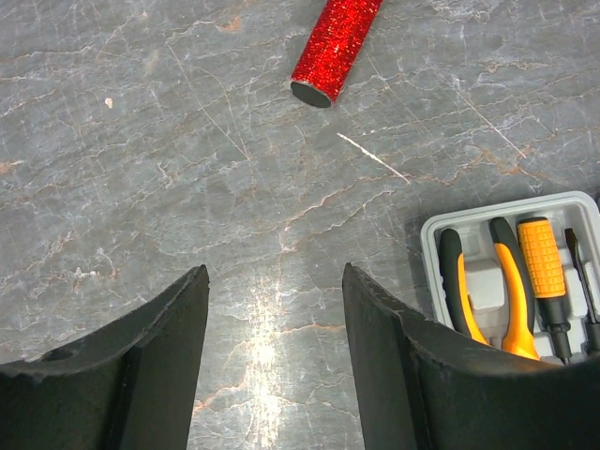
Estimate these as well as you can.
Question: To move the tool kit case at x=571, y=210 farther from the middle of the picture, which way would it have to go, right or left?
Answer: Right.

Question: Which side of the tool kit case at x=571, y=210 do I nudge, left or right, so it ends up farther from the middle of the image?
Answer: Left.

